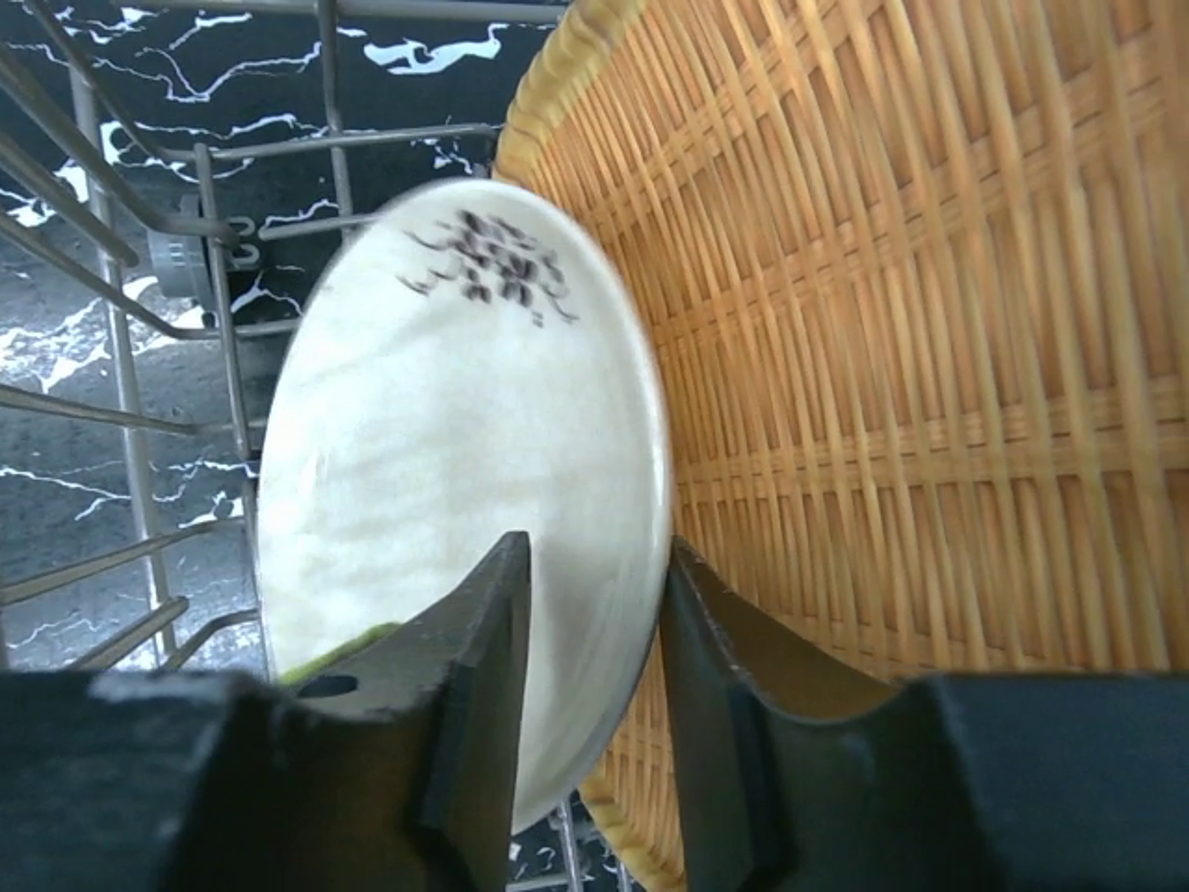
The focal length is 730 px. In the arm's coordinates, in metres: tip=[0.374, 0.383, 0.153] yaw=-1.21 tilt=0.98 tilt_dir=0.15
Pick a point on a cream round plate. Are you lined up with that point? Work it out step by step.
Cream round plate: at (469, 391)
Going straight down, the gripper lands at: (593, 548)
Offset right in the image ≈ -0.022 m
Offset up in the image ≈ 0.036 m
Image right, in the arm's axes = (cos(yaw), sin(yaw)) = (cos(-1.21), sin(-1.21)) = (0.353, -0.936)
Image up, in the arm's axes = (-sin(yaw), cos(yaw)) = (0.936, 0.353)
Move = offset right · image right + offset up · image up = -0.022 · (0.353, -0.936) + 0.036 · (0.936, 0.353) = (0.026, 0.033) m
Goal = tip + move = (0.374, 0.383) + (0.026, 0.033) = (0.400, 0.416) m
Distance to move = √(0.026² + 0.033²) = 0.042 m
Lined up (within 0.02 m)? 0.042 ≥ 0.02, so no
